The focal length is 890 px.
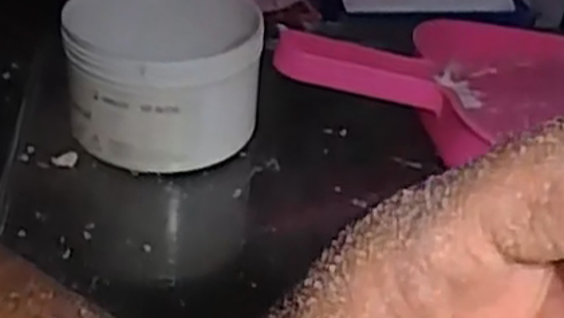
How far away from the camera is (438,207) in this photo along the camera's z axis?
13.8 centimetres

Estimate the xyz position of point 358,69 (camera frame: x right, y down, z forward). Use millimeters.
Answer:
(36, -43, 425)

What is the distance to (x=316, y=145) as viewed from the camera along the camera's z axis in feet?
1.529

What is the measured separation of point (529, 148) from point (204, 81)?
26.7 centimetres

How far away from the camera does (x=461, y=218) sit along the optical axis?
0.444ft

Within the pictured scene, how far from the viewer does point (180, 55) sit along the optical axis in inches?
15.18

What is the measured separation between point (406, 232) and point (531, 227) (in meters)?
0.020

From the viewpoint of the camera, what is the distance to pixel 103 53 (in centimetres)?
38.7

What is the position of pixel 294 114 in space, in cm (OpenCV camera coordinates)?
(0.6, -2.2, 45.1)

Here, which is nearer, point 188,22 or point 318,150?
point 188,22

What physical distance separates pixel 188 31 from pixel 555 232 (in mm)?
307

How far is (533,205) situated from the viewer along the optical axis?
0.422 feet

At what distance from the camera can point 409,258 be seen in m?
0.139

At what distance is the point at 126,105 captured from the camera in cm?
39.7

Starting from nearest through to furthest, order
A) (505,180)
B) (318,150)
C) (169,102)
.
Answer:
(505,180) → (169,102) → (318,150)

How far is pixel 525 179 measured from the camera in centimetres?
13.0

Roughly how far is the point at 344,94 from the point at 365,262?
0.961 ft

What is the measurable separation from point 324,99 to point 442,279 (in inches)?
11.94

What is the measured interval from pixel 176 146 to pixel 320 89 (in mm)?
77

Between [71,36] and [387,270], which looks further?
[71,36]

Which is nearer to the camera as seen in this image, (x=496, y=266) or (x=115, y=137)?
(x=496, y=266)

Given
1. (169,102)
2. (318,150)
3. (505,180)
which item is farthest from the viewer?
(318,150)

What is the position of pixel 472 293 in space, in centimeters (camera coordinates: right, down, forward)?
(3.0, 2.1, 13.9)
